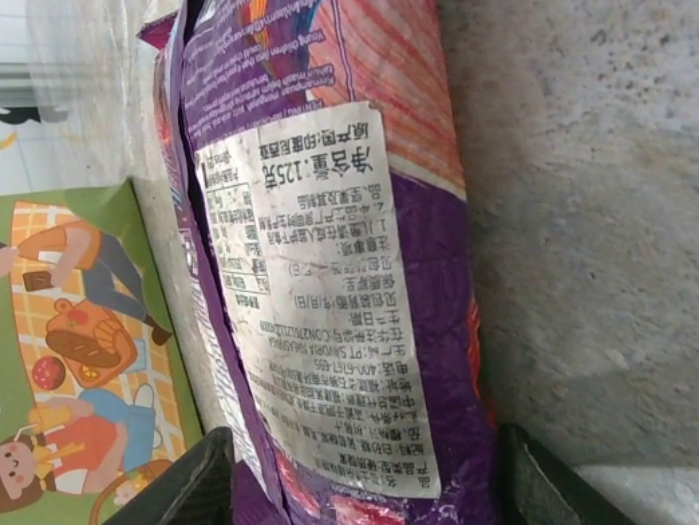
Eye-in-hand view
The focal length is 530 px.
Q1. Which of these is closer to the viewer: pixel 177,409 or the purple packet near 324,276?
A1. the purple packet near 324,276

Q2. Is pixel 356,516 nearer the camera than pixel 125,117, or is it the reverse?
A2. pixel 356,516

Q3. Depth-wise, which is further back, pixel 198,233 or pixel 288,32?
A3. pixel 198,233

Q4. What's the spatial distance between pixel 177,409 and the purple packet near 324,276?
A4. approximately 21.7 cm

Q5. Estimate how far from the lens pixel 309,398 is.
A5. approximately 8.8 cm

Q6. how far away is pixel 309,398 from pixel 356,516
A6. approximately 2.3 cm

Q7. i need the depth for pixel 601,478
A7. approximately 8.1 cm

